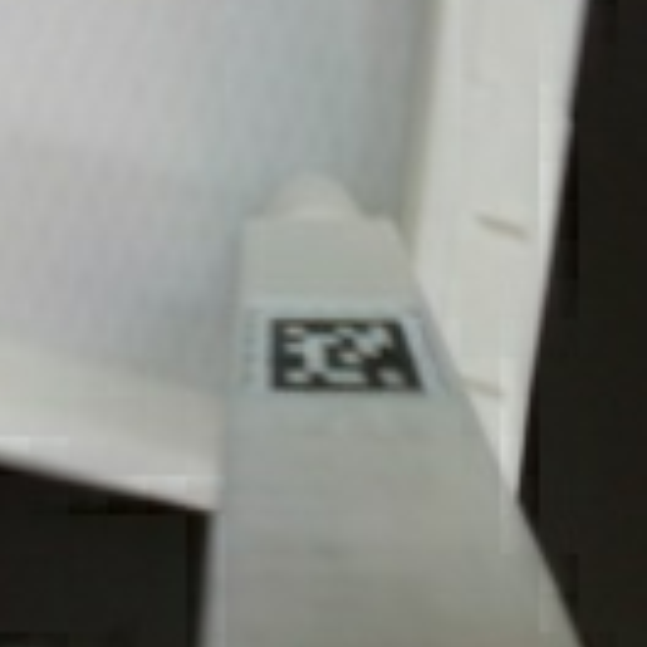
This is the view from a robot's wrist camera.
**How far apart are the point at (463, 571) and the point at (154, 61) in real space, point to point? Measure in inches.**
around 4.9 inches

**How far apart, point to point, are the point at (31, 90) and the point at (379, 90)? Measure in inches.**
around 3.2 inches

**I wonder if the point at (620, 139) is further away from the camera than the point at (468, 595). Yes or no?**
yes

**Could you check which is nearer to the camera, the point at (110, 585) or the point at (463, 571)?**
the point at (463, 571)

